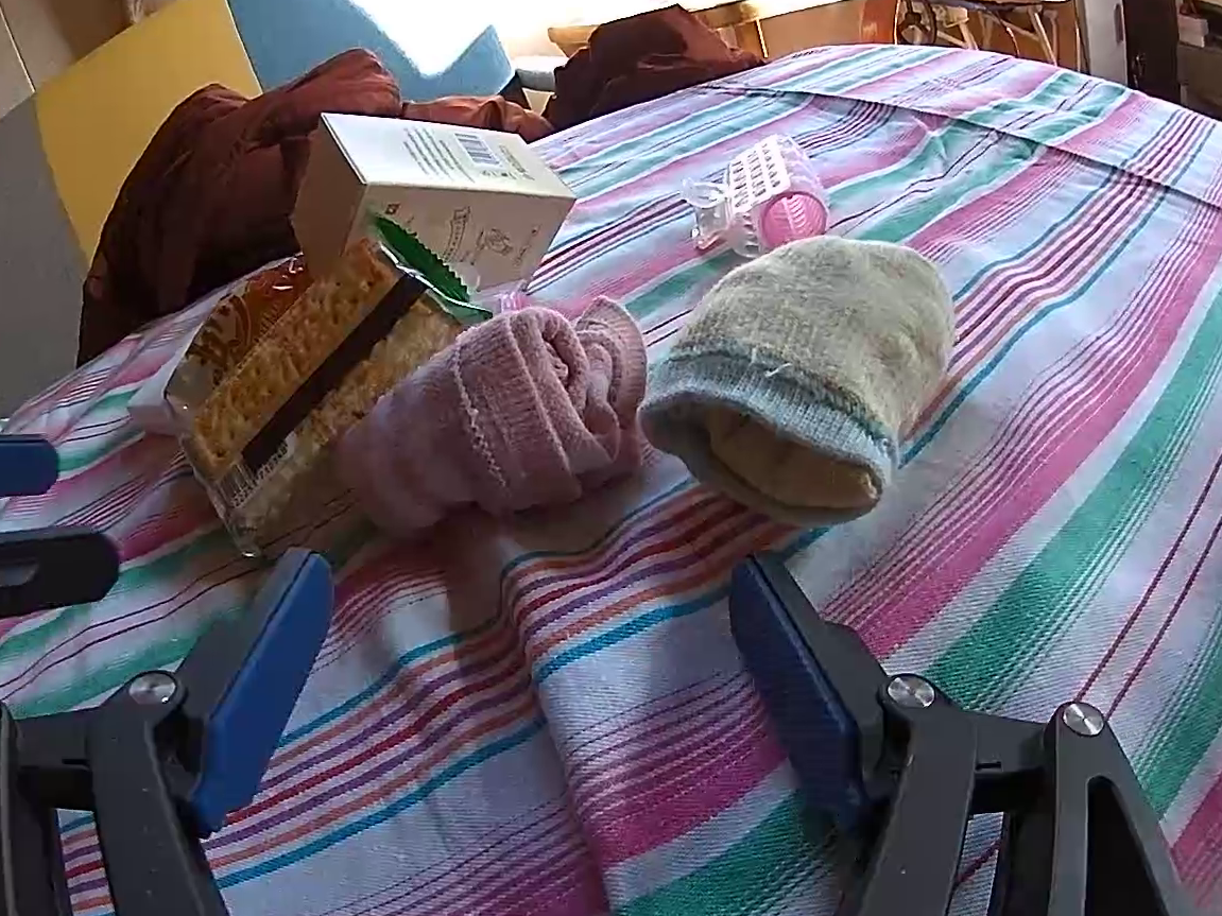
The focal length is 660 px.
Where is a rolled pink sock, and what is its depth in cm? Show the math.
Pixel: (511, 409)
Edges: (474, 324), (511, 514)
Apparent size = √((511 - 474)² + (514 - 324)²) = 194 px
Real size ≈ 4.5 cm
Distance from the camera = focal length × real size / apparent size = 660 × 4.5 / 194 = 15.3 cm
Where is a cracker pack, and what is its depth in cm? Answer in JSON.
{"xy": [309, 377], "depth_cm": 18.5}
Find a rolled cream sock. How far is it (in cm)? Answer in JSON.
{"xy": [808, 366], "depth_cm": 12.3}
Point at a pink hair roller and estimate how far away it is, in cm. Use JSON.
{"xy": [766, 196], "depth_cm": 22.2}
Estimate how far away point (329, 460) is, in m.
0.18
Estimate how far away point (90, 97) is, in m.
0.80
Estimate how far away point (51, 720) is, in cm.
6.3
